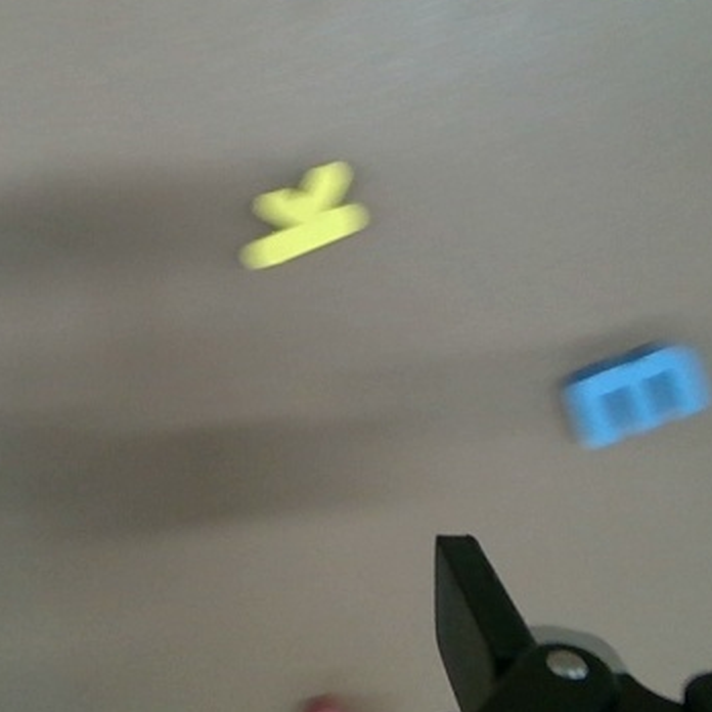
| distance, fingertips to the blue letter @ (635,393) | 15.3 centimetres |
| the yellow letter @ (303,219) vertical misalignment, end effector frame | 6.5 centimetres up |
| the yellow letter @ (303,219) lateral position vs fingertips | 2.6 centimetres right |
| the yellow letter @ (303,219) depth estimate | 23.5 centimetres |
